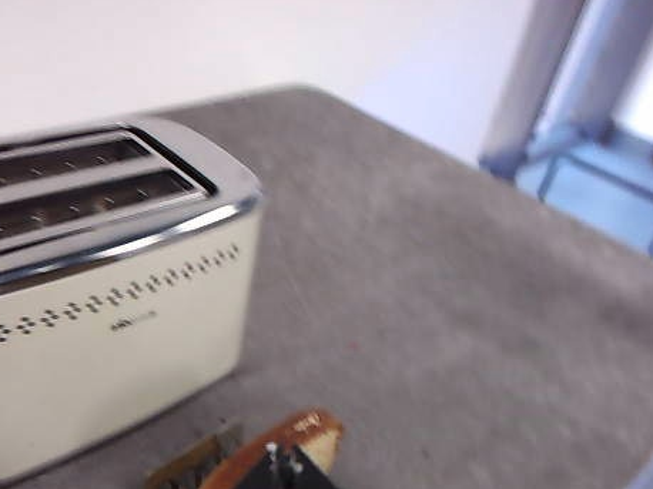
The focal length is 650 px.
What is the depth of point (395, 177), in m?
0.905
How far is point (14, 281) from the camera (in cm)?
33.8
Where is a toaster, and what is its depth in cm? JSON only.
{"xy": [53, 282], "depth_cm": 35.2}
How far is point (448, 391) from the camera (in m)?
0.588
